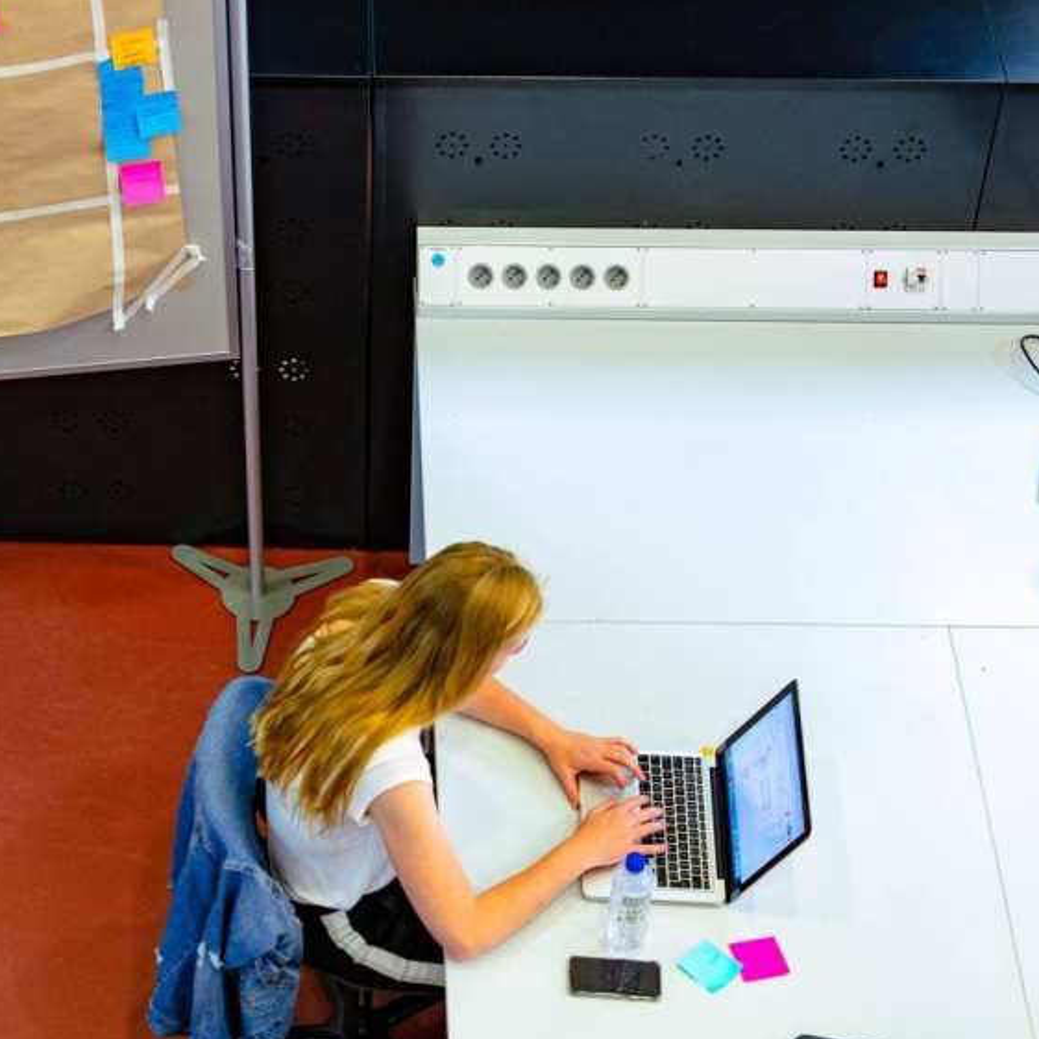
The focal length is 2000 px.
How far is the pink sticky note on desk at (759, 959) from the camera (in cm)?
237.1
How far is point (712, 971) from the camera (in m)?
2.359
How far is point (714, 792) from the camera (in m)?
2.471
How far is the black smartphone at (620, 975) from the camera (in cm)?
233.6
